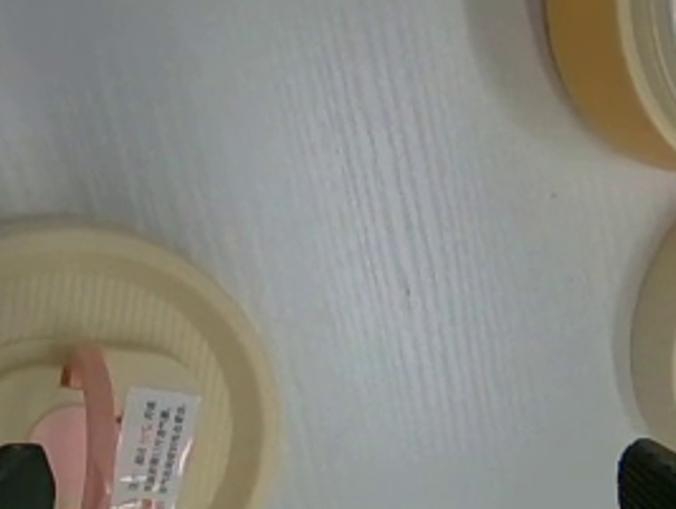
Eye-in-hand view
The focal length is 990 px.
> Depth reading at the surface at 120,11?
25 centimeters
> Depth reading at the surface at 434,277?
30 centimeters
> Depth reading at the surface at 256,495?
27 centimeters
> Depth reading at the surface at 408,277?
30 centimeters
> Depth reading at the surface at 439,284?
30 centimeters
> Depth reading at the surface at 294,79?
28 centimeters
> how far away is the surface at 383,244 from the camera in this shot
29 centimeters
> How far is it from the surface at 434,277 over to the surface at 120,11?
12 centimeters
